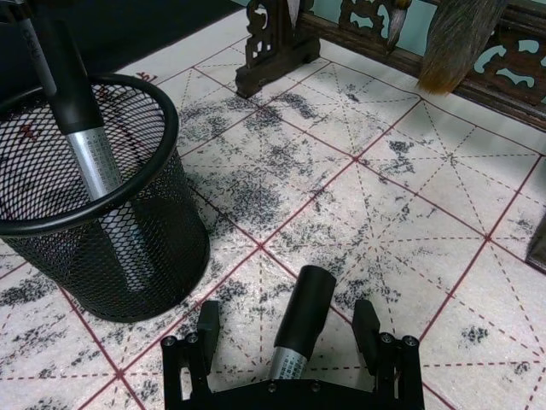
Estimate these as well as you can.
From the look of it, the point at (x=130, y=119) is 17.2 cm from the camera.
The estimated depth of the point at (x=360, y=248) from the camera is 20.3 cm.
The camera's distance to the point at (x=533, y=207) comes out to 21.7 cm.
